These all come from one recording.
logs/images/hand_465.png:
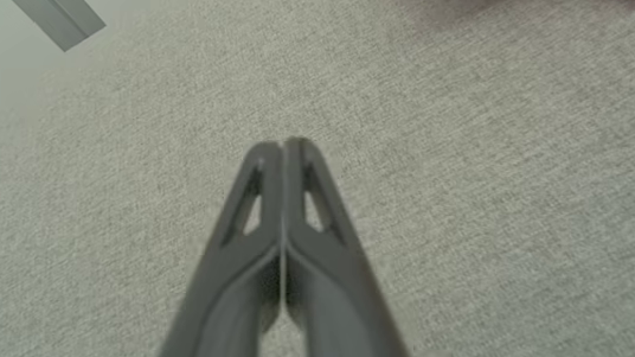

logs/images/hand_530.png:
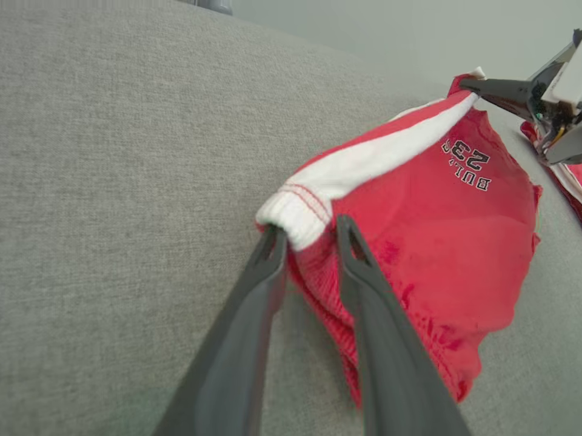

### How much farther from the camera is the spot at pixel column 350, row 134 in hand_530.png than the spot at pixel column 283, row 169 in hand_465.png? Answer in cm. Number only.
12.9

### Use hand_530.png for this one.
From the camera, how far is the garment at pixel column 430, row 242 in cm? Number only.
19.4

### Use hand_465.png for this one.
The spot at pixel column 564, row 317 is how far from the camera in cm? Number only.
16.3

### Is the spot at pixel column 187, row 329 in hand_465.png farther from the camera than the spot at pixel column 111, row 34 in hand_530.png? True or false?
false

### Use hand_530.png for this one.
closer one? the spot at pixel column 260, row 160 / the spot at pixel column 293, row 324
spot at pixel column 293, row 324

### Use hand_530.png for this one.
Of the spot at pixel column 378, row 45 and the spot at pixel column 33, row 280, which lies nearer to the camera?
spot at pixel column 33, row 280

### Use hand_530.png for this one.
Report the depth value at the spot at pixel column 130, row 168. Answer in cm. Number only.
14.1

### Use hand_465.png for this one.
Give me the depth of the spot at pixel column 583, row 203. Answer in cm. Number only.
17.7

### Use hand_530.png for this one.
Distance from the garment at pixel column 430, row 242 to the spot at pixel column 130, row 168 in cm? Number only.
18.2

